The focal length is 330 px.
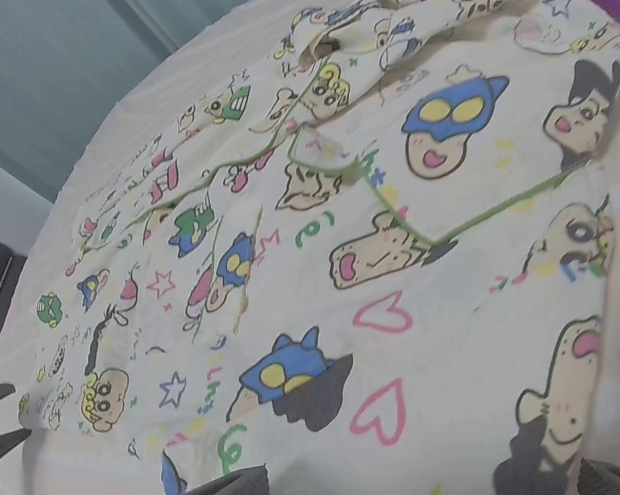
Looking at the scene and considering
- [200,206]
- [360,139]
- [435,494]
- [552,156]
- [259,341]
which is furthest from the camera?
[200,206]

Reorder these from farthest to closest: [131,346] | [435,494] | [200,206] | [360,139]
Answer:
[200,206] → [131,346] → [360,139] → [435,494]

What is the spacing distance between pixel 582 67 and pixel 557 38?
0.112 m

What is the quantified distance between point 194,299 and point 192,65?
0.733m

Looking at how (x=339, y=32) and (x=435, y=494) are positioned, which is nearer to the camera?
(x=435, y=494)

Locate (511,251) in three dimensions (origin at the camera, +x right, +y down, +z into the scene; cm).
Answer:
(6.9, 0.0, 10.1)

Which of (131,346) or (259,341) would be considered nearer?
(259,341)

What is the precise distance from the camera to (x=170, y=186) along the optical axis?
0.319 meters

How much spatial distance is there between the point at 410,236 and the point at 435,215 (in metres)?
0.016

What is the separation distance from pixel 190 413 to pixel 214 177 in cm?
18.0

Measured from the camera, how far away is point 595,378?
70 mm

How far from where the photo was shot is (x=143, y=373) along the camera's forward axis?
0.203 m

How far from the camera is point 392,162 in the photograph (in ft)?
0.475

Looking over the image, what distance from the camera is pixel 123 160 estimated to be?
1.936 ft

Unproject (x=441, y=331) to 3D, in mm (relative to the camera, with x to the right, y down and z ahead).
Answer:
(43, 28, 100)

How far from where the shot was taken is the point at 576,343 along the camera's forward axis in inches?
2.80

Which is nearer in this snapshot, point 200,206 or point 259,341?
point 259,341

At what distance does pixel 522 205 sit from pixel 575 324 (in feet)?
0.185

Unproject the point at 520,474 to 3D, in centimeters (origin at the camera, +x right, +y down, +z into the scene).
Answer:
(5.2, 5.9, 6.0)

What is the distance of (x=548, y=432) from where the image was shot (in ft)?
0.205

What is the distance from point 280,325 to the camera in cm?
15.0

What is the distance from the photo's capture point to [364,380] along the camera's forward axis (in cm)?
10.9

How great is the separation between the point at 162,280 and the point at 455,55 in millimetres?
257
